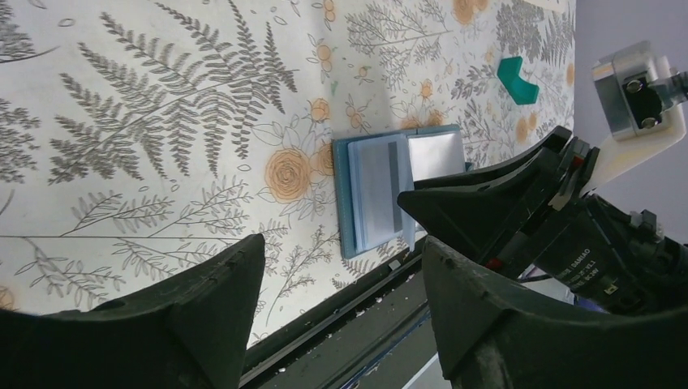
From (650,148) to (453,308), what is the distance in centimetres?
14.0

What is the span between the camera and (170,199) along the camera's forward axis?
0.208 meters

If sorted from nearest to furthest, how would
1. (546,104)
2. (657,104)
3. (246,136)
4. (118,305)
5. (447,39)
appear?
(118,305), (657,104), (246,136), (447,39), (546,104)

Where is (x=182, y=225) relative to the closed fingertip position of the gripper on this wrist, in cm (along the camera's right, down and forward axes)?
(-9.9, -0.2, 6.5)

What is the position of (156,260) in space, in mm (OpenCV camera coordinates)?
(-113, 37, 206)

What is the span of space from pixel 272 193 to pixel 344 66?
120 mm

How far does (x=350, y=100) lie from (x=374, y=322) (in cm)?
21.4

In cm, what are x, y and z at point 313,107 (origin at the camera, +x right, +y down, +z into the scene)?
(-2.5, -7.0, 26.9)

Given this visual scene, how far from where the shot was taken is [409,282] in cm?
37.5

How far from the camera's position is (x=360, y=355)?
336 mm

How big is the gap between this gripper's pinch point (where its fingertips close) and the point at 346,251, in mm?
157

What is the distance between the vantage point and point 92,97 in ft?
0.583

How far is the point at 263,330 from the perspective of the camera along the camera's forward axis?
0.855 feet

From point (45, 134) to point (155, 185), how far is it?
0.054 m

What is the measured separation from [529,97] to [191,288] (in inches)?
20.19

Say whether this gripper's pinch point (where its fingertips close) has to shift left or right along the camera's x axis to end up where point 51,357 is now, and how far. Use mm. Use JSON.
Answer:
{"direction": "left", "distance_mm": 37}

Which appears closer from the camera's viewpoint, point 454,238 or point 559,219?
point 559,219

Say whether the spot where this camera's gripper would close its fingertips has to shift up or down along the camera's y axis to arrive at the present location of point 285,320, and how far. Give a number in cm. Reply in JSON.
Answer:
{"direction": "down", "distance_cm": 7.7}

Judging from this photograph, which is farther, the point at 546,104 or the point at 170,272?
the point at 546,104

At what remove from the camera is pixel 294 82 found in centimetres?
25.4

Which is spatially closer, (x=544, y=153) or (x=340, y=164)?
(x=544, y=153)

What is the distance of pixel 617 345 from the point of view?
0.146 feet

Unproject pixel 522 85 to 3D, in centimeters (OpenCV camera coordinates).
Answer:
(24.1, -15.3, 47.0)

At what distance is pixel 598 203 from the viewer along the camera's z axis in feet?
0.656

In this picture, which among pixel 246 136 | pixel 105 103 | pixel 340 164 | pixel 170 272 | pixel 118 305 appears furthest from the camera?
pixel 340 164

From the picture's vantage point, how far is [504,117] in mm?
475

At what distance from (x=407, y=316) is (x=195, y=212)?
0.257 metres
